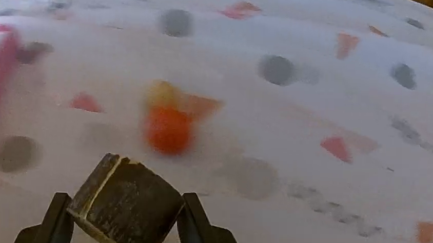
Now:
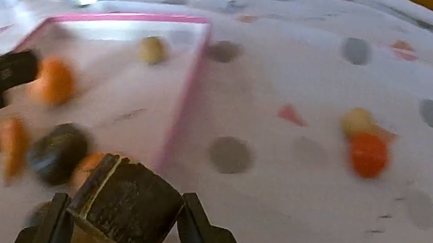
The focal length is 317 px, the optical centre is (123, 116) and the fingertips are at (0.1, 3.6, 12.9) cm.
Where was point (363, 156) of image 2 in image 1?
[164, 132]
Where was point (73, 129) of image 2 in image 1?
out of view
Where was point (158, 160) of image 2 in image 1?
out of view
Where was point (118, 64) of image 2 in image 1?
out of view
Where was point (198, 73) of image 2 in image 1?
out of view
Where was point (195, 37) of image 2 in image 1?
out of view
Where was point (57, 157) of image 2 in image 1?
out of view
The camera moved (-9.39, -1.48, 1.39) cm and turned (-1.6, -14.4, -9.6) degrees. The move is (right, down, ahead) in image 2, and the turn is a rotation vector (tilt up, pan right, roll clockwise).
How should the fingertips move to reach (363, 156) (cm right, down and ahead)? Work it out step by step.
Same point in image 1: (164, 132)
Lens distortion: too large to triangulate
Estimated depth ~ 16.3 cm
Right of the camera ~ 15.8 cm
Down from the camera ~ 2.7 cm
From the fingertips = (right, down, depth) - fingertips = (15.8, 2.7, 16.3) - (0.1, 3.6, 12.9) = (15.7, -0.9, 3.4) cm
Between the fingers? no
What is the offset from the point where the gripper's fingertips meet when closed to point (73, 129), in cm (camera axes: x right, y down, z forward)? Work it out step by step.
Same point in image 1: out of view, so can't triangulate
Estimated depth ~ 21.1 cm
Right of the camera = (x - centre x) * depth / focal length = (73 - 123) * 21.1 / 317 = -3.3 cm
Down from the camera = (y - centre y) * depth / focal length = (129 - 116) * 21.1 / 317 = 0.9 cm
From the fingertips = (right, down, depth) - fingertips = (-3.3, 0.9, 21.1) - (0.1, 3.6, 12.9) = (-3.4, -2.7, 8.2) cm
Between the fingers? no
